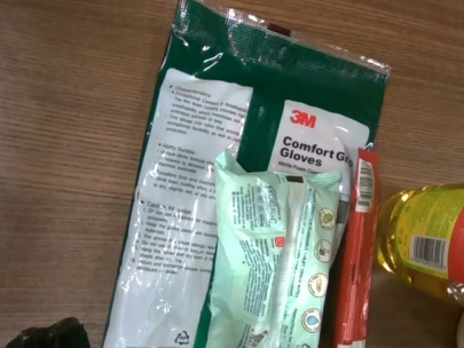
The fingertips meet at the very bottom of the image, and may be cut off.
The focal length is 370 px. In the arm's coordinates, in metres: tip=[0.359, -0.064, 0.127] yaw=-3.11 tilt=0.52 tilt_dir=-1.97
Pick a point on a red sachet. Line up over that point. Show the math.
Red sachet: pixel (356, 263)
Going straight down, the gripper lands at: (236, 272)
Error right in the image ≈ 0.077 m
Error up in the image ≈ 0.000 m
Image right, in the arm's axes = (cos(yaw), sin(yaw)) = (cos(-3.11), sin(-3.11)) = (-1.000, -0.032)
Image up, in the arm's axes = (-sin(yaw), cos(yaw)) = (0.032, -1.000)
Move = error right × image right + error up × image up = 0.077 × (-1.000, -0.032) + 0.000 × (0.032, -1.000) = (-0.077, -0.002) m
Target = tip + move = (0.359, -0.064) + (-0.077, -0.002) = (0.282, -0.066) m
Length of the move = √((-0.077)² + (-0.002)²) = 0.077 m
Lined up before the move (within 0.02 m)? 0.077 ≥ 0.02, so no
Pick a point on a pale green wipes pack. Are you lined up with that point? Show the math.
Pale green wipes pack: pixel (272, 275)
Going straight down, the gripper lands at: (236, 272)
Error right in the image ≈ 0.017 m
Error up in the image ≈ -0.001 m
Image right, in the arm's axes = (cos(yaw), sin(yaw)) = (cos(-3.11), sin(-3.11)) = (-1.000, -0.032)
Image up, in the arm's axes = (-sin(yaw), cos(yaw)) = (0.032, -1.000)
Move = error right × image right + error up × image up = 0.017 × (-1.000, -0.032) + (-0.001) × (0.032, -1.000) = (-0.017, 0.000) m
Target = tip + move = (0.359, -0.064) + (-0.017, 0.000) = (0.342, -0.064) m
Length of the move = √((-0.017)² + 0.000²) = 0.017 m
Lined up (within 0.02 m)? 0.017 < 0.02, so yes
